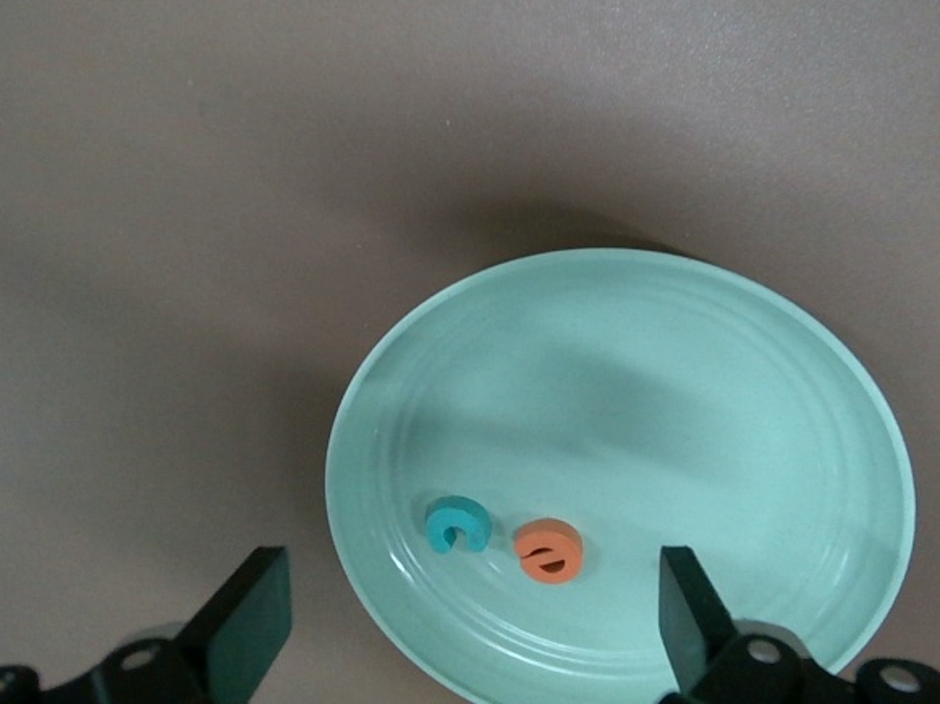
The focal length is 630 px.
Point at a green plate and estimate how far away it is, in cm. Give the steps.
Position in the image: (638, 397)
Edge pixels: (327, 476), (910, 476)
Apparent size = 910 − 327 = 583 px
Real size ≈ 19.1 cm
Depth = focal length × real size ÷ apparent size = 630 × 19.1 ÷ 583 = 20.6 cm
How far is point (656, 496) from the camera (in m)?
0.233
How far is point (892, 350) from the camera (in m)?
0.207
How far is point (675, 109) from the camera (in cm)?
19.3
